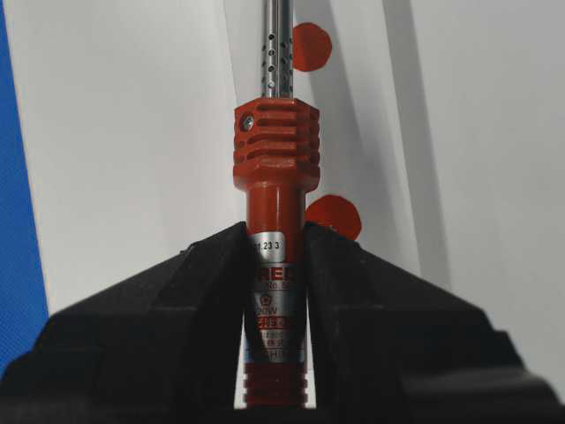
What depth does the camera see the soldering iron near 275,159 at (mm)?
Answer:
Around 152 mm.
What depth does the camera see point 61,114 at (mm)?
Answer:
Around 225 mm.
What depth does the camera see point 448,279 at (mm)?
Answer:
Around 206 mm.
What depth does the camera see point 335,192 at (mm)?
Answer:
Around 186 mm.
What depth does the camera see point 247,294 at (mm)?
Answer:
Around 149 mm.
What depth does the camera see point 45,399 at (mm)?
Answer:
Around 66 mm.
